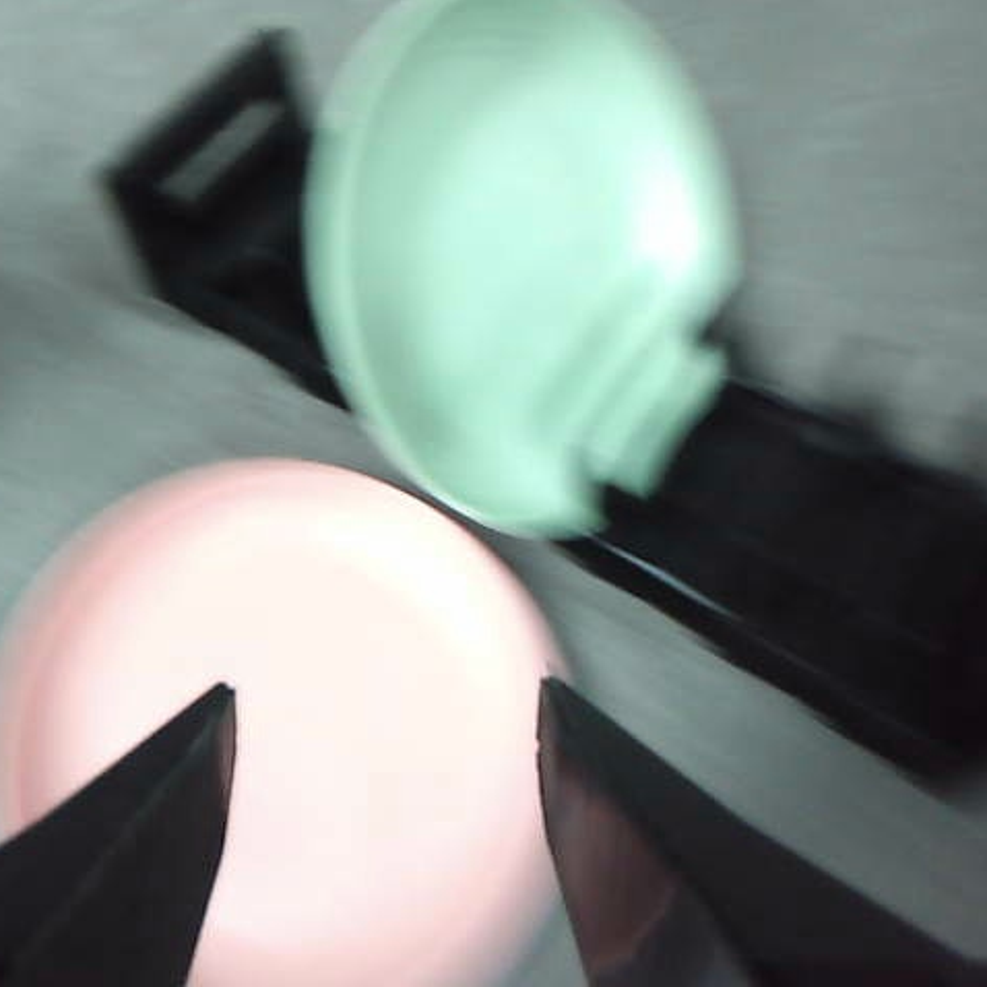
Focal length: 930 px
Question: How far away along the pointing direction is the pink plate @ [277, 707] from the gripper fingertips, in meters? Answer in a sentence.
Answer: For the fingertips to be even with the pink plate @ [277, 707], the arm must advance 0.205 m.

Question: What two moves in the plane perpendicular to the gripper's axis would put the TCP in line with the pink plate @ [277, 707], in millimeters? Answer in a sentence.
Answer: To center the pink plate @ [277, 707] on the tool axis, the gripper moves 42 mm to the left and 140 mm down.

